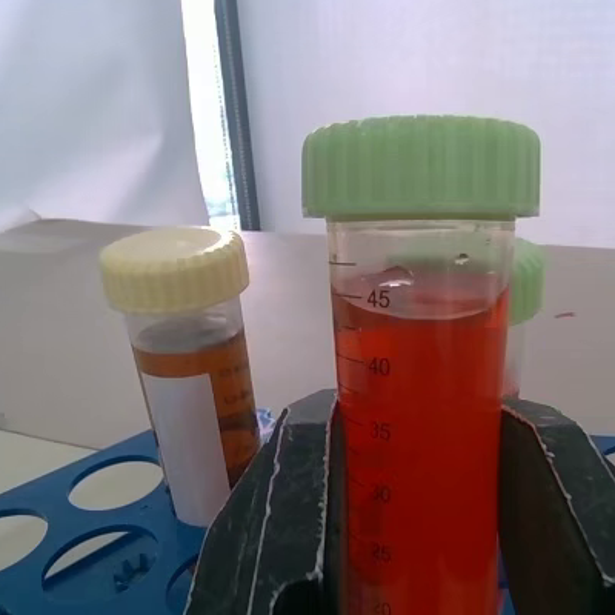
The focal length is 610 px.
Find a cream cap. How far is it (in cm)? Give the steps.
Pixel: (166, 271)
Edge pixels: (104, 281), (245, 258)
Span in pixels = √((245 − 104)² + (281 − 258)²) = 143 px
Actual span ≈ 3.4 cm
Distance = focal length × actual span ÷ span in pixels = 610 × 3.4 ÷ 143 = 14.5 cm
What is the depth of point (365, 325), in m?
0.08
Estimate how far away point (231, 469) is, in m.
0.16
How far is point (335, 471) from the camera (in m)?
0.07
